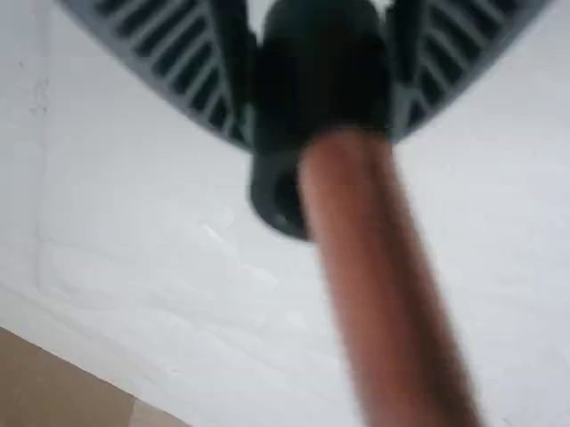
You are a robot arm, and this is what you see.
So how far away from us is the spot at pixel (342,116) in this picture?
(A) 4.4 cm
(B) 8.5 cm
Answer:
B
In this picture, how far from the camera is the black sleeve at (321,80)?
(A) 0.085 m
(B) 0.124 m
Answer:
A
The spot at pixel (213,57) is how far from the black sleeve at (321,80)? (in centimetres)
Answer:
2.3 cm
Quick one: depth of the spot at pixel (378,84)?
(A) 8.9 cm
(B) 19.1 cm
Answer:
A
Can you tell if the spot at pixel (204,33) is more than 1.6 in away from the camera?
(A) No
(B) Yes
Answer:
B
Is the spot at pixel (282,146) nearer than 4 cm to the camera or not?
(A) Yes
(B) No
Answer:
B
